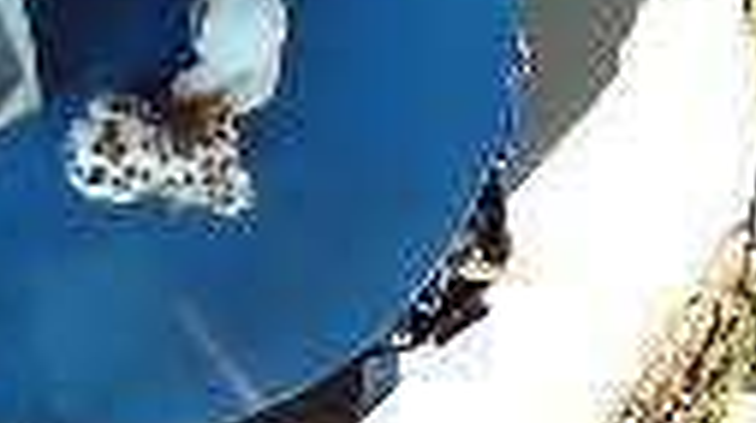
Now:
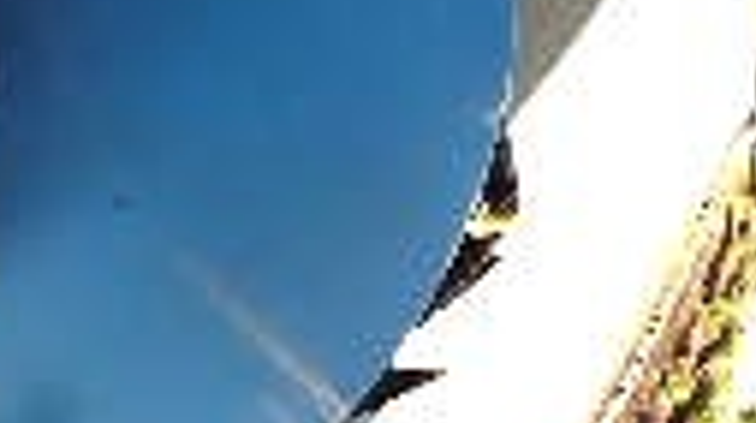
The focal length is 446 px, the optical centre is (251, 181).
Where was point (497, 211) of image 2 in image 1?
[489, 259]
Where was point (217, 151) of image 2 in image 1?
[348, 138]
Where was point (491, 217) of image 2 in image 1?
[483, 264]
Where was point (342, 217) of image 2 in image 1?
[400, 189]
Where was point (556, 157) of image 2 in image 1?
[545, 233]
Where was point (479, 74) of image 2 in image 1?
[479, 126]
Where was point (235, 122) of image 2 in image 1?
[358, 125]
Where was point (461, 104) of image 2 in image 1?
[467, 141]
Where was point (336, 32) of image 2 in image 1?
[407, 90]
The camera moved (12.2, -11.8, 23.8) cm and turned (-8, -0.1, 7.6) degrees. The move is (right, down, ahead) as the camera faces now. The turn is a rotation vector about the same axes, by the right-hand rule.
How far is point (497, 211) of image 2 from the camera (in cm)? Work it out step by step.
Match in image 1: (489, 259)
Lens distortion: too large to triangulate
Estimated depth ~ 110.9 cm
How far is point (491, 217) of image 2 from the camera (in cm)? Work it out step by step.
Match in image 1: (483, 264)
Lens distortion: too large to triangulate
Estimated depth ~ 109.8 cm
